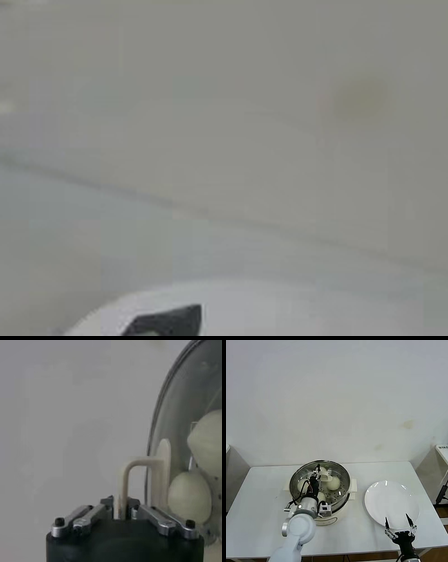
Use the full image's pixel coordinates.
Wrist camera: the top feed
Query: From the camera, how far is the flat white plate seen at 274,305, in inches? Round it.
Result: approx. 20 in
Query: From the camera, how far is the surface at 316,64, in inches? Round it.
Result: approx. 27 in
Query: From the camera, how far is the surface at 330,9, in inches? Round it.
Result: approx. 27 in
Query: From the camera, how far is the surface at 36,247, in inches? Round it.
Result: approx. 22 in
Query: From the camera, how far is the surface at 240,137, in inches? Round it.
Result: approx. 28 in
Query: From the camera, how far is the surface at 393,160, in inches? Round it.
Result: approx. 28 in
